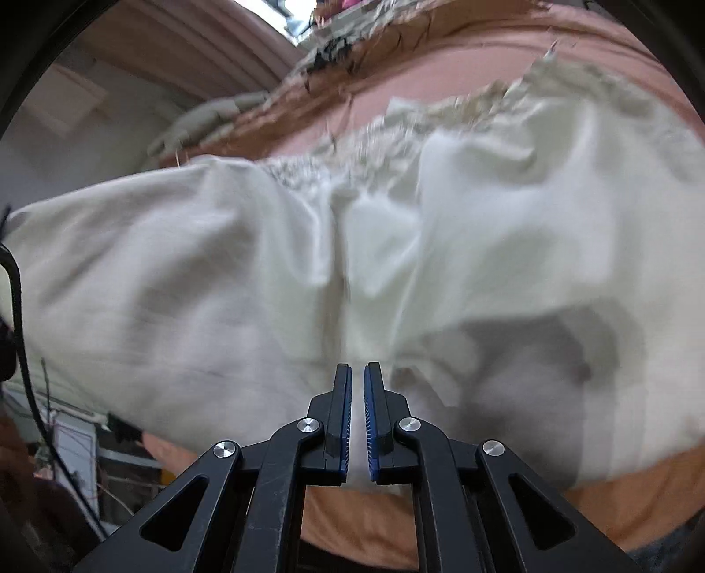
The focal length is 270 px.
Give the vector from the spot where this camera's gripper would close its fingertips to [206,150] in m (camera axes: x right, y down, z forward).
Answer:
(-0.576, -0.640, 0.693)

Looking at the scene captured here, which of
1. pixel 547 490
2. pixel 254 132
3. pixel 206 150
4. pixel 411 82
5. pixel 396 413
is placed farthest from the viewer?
pixel 206 150

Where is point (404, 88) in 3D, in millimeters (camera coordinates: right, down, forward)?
(84, -363, 344)

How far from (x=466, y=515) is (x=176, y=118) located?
2043 mm

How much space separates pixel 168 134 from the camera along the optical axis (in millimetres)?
885

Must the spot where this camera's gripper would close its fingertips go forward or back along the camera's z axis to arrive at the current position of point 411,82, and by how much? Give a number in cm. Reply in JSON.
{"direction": "forward", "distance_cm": 21.4}

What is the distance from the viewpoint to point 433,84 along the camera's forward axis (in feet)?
0.978

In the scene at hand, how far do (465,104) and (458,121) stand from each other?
0.038 metres

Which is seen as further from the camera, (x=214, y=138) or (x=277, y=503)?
(x=214, y=138)

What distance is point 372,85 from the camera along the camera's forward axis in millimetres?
436

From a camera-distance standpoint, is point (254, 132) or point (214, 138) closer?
point (254, 132)

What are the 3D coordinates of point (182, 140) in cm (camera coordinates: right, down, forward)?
(-71.3, -68.0, 80.7)

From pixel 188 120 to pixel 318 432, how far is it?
1352 millimetres

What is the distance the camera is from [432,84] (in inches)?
11.82

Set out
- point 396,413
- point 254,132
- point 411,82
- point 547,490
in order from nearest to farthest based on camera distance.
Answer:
point 547,490, point 396,413, point 411,82, point 254,132

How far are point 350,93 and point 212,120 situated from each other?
782mm

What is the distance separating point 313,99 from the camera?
0.585m

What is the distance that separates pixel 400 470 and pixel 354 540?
13.9 cm

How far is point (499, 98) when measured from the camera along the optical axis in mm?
201

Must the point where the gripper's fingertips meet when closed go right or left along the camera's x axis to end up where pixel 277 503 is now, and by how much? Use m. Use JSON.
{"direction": "left", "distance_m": 0.019}

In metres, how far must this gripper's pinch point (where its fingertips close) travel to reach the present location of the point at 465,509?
0.088

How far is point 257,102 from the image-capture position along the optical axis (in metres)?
0.986

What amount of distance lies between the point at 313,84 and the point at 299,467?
85.4 cm

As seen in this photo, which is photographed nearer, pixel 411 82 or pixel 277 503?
pixel 277 503

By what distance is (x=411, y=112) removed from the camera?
28.0cm

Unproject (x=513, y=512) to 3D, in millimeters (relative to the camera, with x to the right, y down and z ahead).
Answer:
(36, 47, 40)

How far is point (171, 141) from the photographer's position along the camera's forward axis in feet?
2.796
